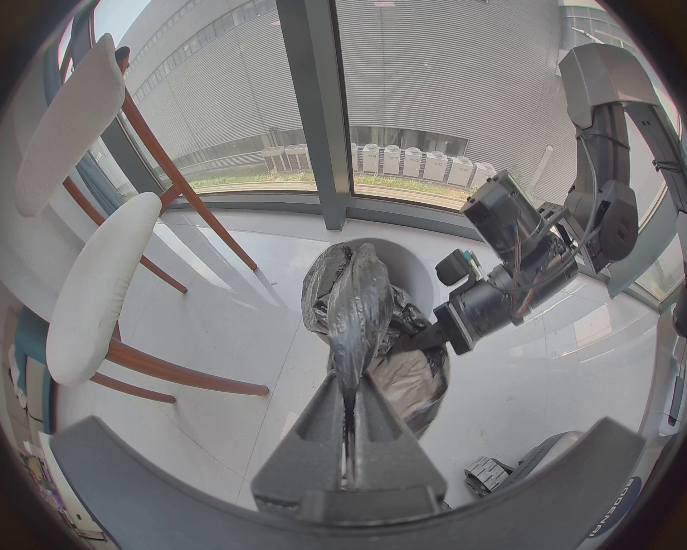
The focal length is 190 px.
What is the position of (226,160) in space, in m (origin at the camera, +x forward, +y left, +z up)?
(0.726, 0.571, 0.563)

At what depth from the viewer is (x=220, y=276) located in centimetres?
64.7

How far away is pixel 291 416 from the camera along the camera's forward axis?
393 millimetres

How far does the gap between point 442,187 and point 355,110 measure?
1.330ft

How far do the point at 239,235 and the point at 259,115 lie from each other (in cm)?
50.8

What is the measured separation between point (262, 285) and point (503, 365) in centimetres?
78.8

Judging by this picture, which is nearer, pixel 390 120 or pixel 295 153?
pixel 390 120

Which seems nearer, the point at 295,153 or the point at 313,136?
the point at 313,136

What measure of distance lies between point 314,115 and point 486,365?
0.788 m

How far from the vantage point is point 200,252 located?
2.415 feet

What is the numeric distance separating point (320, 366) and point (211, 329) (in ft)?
1.303

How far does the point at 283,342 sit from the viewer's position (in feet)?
1.640

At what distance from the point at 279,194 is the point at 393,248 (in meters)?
0.686

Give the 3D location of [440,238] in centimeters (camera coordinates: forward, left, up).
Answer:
(64.5, -36.4, 14.1)

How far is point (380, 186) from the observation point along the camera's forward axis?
67.1cm

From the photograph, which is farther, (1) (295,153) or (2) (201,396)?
(1) (295,153)

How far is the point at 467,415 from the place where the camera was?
34.3 cm

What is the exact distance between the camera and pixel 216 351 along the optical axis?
495 mm

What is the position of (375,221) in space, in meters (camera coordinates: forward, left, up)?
(0.712, -0.126, 0.214)

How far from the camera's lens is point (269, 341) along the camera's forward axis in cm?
50.4

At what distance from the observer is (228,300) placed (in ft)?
1.925
